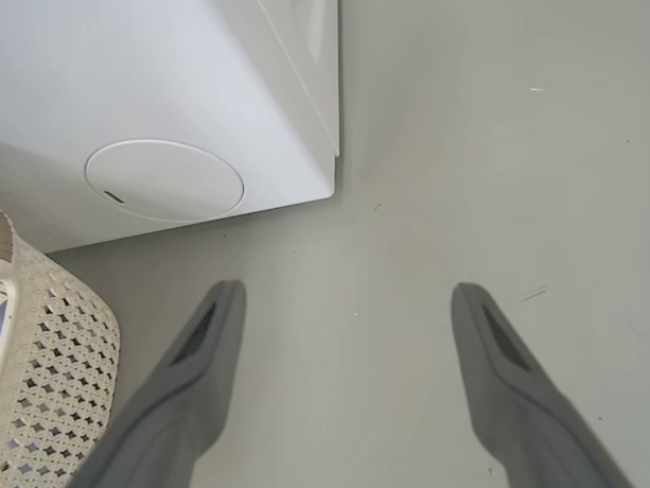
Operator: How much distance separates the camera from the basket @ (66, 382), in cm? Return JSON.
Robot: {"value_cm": 34.4}
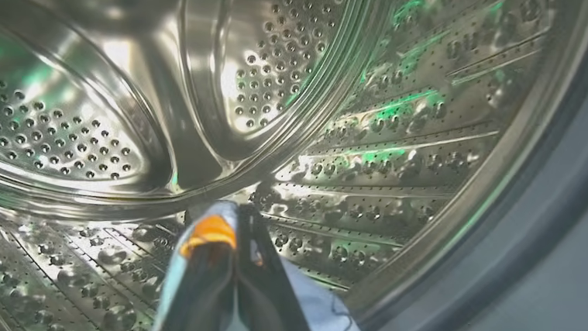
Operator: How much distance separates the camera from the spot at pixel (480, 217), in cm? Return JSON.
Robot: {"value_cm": 15.7}
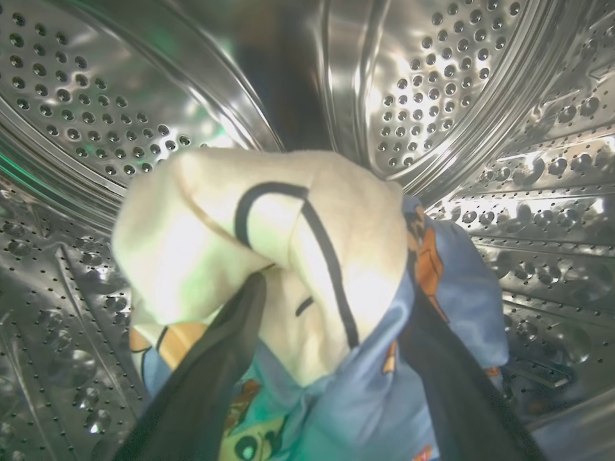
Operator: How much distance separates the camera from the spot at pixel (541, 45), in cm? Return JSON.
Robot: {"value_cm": 21.0}
